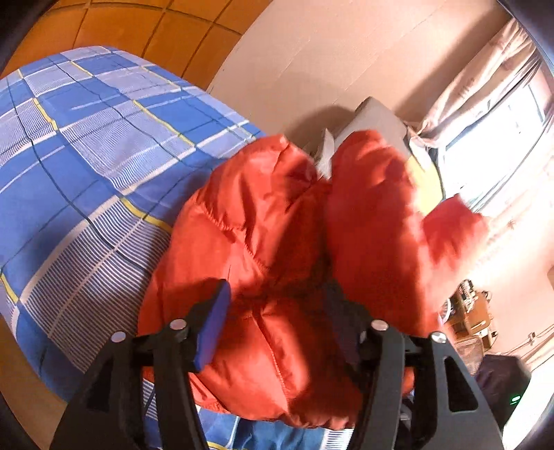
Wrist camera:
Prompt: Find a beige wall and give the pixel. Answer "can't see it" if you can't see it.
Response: column 329, row 58

